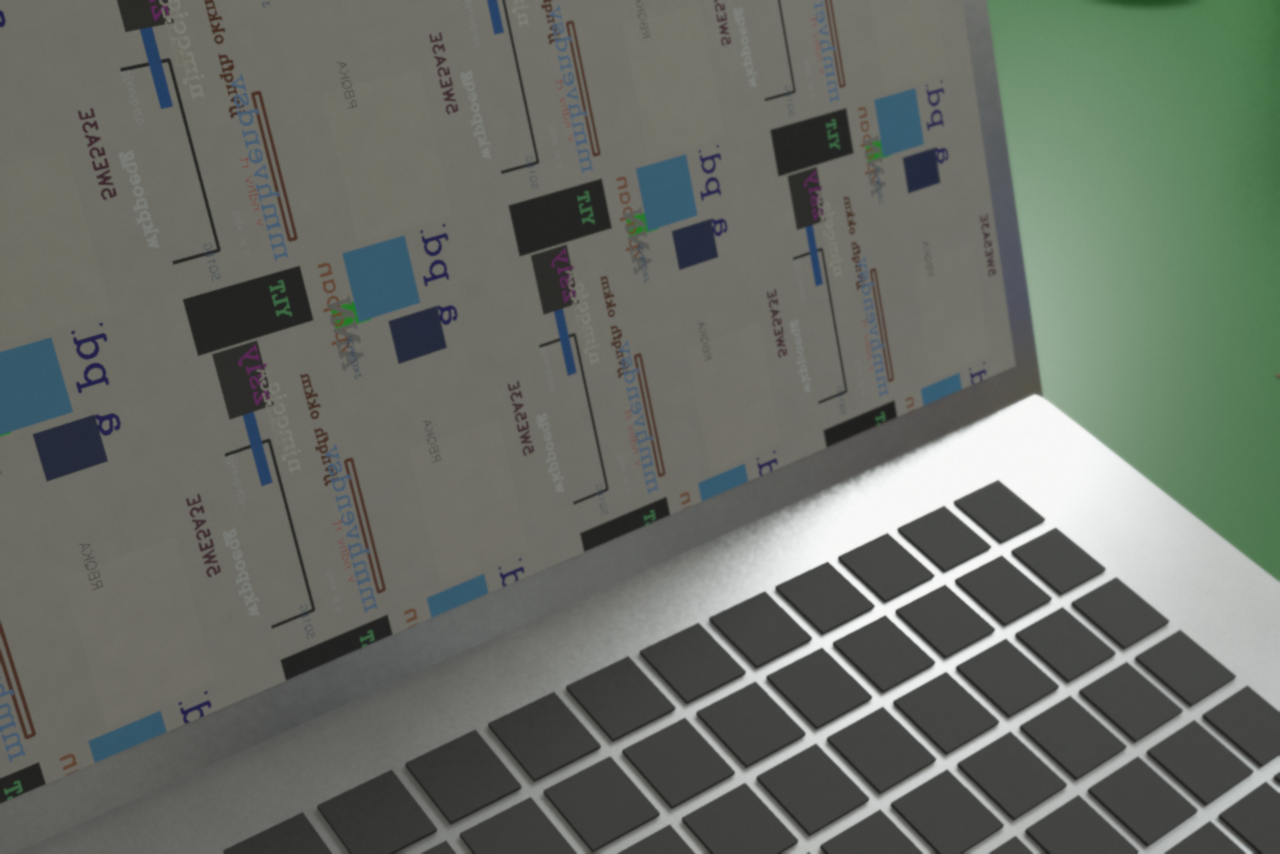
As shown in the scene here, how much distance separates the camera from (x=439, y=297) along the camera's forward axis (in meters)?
0.34

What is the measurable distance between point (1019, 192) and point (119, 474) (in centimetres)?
33.4

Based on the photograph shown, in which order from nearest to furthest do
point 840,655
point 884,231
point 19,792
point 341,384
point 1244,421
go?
1. point 19,792
2. point 341,384
3. point 840,655
4. point 884,231
5. point 1244,421

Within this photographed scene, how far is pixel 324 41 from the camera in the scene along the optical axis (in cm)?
32.5

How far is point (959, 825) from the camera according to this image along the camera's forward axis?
34.0cm

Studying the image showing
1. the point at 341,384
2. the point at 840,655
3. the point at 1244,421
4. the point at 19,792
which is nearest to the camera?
the point at 19,792

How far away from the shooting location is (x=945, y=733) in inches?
14.07

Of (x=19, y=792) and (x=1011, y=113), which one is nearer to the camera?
(x=19, y=792)

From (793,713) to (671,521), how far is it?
53 mm

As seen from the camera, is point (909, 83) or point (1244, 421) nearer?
point (909, 83)

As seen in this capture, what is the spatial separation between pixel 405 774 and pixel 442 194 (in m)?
0.11

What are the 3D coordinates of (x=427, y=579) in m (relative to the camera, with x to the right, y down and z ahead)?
(-0.043, 0.031, 0.350)

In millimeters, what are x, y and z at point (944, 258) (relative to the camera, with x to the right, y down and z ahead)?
(75, -41, 427)

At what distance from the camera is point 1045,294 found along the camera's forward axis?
20.13 inches

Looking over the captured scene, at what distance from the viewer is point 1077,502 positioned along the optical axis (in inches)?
16.60

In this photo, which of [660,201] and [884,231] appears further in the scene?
[884,231]

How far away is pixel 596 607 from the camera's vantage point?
1.220 ft

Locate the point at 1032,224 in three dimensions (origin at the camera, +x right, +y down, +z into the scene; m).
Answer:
(0.122, -0.063, 0.540)

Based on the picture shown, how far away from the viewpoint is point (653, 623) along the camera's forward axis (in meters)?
0.37

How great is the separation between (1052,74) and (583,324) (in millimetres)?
317

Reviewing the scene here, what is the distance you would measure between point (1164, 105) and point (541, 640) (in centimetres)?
36.1

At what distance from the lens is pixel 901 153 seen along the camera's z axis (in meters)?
0.41

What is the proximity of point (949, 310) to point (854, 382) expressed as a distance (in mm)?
35
